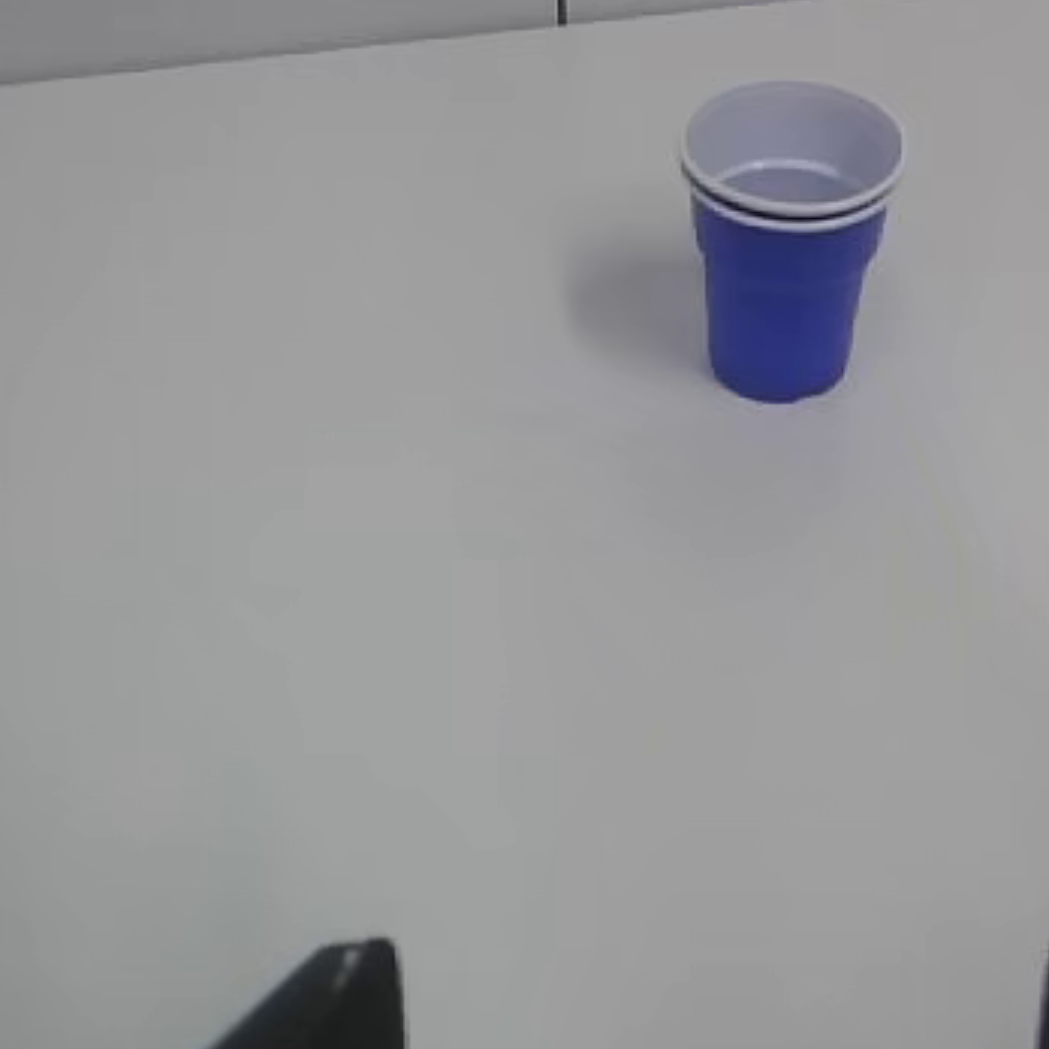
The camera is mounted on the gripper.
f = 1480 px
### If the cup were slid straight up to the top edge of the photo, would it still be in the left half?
No.

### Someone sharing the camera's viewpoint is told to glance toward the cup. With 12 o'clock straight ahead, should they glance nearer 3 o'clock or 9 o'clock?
3 o'clock.

